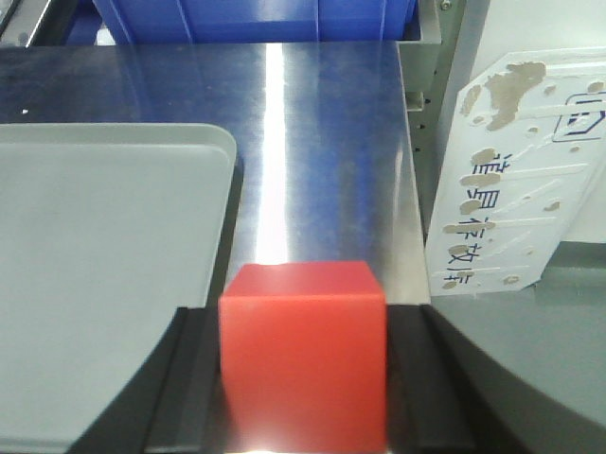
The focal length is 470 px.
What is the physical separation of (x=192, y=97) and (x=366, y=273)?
37.3 centimetres

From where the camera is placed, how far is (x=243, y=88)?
0.444m

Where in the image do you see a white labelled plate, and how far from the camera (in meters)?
[510,181], 0.874 meters

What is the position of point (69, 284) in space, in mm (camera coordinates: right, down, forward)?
(-153, 48, 312)

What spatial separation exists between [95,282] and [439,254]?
84.8cm

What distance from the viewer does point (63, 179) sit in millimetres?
371

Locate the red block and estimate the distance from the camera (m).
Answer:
[303, 369], 0.094 m

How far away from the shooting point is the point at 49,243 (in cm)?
33.3

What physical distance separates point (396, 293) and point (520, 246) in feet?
2.708

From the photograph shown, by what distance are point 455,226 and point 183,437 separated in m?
0.953

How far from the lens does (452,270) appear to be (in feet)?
3.524

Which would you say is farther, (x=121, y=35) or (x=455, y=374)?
(x=121, y=35)

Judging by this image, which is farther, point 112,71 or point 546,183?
point 546,183

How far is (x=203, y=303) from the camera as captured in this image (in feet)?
0.962

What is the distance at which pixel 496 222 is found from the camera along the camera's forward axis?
95.7cm

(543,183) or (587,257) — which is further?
(587,257)

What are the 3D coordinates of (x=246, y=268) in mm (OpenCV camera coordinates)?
(-13, 14, 113)

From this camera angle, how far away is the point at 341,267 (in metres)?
0.111

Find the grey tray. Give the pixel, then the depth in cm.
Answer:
(115, 136), 38.7 cm

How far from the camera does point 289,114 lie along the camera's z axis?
415 mm
